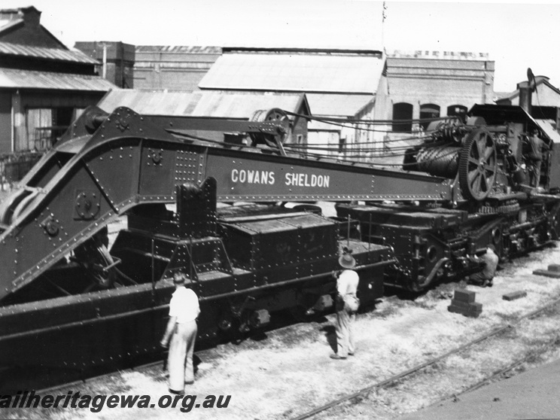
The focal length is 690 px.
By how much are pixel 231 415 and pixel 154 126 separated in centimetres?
339

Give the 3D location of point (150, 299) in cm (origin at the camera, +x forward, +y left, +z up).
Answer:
(784, 147, -101)

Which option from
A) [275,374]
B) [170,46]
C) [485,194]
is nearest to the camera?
[275,374]

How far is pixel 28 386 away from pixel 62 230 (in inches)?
64.5

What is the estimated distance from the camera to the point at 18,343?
22.6ft

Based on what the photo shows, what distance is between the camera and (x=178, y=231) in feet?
28.0

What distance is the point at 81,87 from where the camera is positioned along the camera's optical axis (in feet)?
67.7

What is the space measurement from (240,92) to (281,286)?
2021 cm

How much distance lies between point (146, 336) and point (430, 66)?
90.3ft

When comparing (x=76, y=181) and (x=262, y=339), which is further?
(x=262, y=339)

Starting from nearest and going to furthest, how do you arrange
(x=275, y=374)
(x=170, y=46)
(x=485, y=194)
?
(x=275, y=374) < (x=485, y=194) < (x=170, y=46)

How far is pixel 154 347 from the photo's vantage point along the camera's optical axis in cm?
814

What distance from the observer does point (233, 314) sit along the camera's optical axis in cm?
891

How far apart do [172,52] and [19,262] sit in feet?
95.4

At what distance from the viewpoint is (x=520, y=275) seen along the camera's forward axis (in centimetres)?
1453

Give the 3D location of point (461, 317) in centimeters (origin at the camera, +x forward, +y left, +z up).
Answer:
(1120, -293, -173)

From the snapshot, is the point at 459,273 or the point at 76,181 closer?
the point at 76,181

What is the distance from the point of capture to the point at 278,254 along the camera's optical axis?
30.3ft

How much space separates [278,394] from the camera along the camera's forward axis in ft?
25.5

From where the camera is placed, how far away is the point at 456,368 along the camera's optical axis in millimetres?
8873

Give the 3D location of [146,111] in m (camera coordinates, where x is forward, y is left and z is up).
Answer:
(25.91, 4.99, 3.69)

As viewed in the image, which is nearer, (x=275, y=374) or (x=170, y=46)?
(x=275, y=374)

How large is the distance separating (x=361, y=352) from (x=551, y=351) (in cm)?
274
